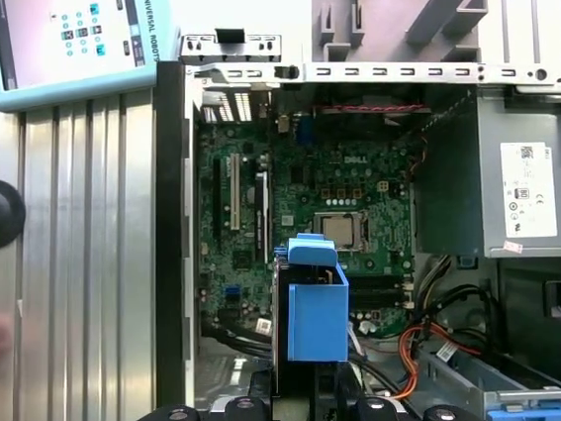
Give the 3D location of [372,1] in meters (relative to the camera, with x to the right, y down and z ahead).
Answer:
(0.114, -0.258, 0.484)

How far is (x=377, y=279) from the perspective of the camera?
44.2cm

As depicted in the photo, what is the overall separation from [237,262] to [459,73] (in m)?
0.285

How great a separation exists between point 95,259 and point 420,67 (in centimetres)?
39.7

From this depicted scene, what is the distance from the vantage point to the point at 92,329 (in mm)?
450

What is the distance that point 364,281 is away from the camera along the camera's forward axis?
442mm

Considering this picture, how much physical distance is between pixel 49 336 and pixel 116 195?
7.09 inches

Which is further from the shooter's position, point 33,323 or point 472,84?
point 33,323

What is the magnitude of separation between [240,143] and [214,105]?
0.334 feet

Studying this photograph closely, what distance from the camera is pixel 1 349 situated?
446 millimetres

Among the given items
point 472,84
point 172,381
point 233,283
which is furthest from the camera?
point 233,283

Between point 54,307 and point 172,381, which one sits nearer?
point 172,381

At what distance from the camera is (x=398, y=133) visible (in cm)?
38.3

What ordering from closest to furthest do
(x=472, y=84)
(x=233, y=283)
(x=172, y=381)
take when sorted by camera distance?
(x=172, y=381), (x=472, y=84), (x=233, y=283)

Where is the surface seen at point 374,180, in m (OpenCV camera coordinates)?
(0.109, -0.034, 0.456)

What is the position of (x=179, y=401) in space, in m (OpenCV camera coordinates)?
(-0.073, 0.138, 0.279)

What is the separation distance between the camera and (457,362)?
0.427 m

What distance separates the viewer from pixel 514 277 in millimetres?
427

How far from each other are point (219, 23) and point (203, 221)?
0.245 metres

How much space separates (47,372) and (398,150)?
483mm

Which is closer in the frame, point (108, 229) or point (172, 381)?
point (172, 381)

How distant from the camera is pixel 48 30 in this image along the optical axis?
1.482 feet

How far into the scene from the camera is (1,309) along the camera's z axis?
1.477 ft
